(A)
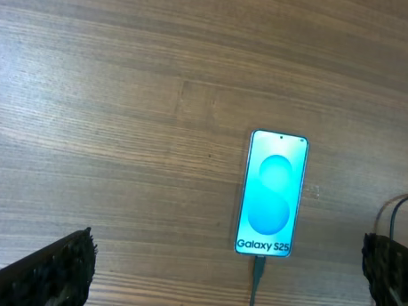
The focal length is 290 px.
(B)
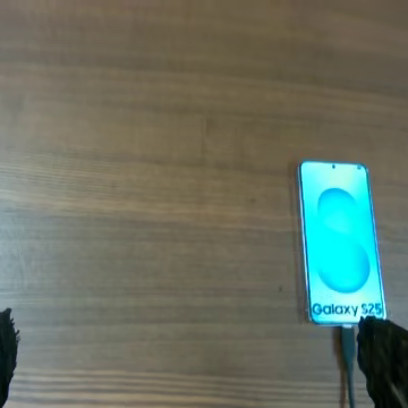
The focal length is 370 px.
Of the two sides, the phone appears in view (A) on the right.
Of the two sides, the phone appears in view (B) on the right.
